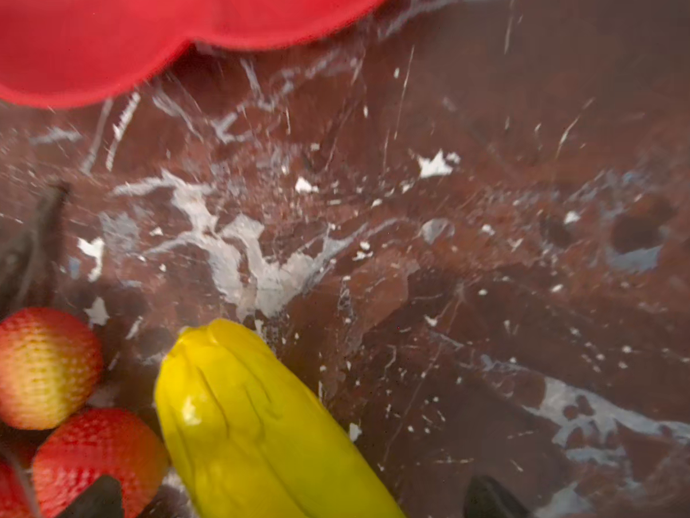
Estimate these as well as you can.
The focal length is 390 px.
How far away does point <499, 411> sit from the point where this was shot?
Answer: 14.7 centimeters
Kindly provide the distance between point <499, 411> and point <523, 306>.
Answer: 3.6 centimeters
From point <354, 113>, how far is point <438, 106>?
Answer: 3.2 centimeters
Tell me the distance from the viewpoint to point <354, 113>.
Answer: 15.6 centimeters
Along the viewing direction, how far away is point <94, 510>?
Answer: 7.3 centimeters
